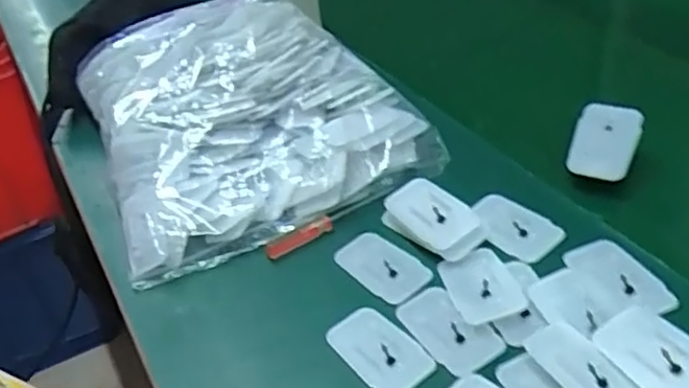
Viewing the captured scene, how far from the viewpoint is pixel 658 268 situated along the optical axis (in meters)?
0.494

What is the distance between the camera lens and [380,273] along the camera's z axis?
49.4 centimetres

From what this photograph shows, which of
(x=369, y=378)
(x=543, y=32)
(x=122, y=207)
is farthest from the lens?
(x=543, y=32)

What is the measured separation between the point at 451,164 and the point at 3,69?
774mm

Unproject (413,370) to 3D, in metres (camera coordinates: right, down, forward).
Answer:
(0.044, 0.114, 0.425)

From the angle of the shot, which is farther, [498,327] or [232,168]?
[232,168]

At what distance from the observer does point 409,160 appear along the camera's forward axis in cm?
56.7

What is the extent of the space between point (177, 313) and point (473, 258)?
0.228m

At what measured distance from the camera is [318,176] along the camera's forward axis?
1.773 ft

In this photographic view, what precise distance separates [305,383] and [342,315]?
59 millimetres

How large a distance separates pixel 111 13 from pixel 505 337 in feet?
1.753

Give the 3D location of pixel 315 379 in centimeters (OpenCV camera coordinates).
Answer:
(-2.1, 13.6, 47.7)

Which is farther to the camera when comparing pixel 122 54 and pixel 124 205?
pixel 122 54

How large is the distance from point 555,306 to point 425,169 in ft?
0.561

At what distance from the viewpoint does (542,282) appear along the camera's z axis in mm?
461

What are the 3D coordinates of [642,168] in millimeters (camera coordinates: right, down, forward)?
(560, -47, 1300)

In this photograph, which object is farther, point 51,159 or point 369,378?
point 51,159

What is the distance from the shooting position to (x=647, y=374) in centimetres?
40.1

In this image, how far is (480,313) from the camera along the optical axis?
0.451m

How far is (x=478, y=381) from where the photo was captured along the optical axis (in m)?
0.415

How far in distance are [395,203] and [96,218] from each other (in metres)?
0.278

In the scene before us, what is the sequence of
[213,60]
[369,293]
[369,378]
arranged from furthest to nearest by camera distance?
1. [213,60]
2. [369,293]
3. [369,378]

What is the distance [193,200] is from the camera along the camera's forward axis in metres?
0.521
